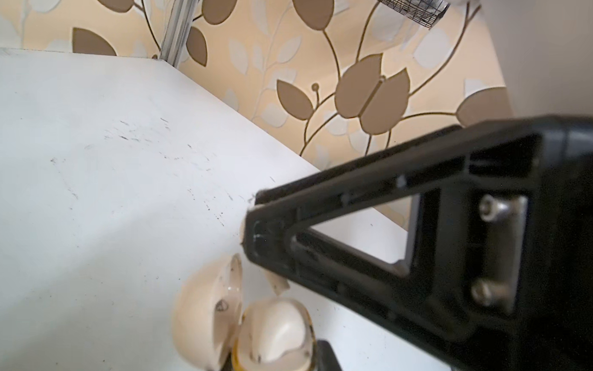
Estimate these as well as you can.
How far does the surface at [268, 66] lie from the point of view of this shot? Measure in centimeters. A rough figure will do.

66 centimetres.

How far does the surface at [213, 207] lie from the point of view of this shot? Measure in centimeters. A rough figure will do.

34 centimetres.

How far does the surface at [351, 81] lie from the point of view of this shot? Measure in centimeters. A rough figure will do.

62 centimetres.

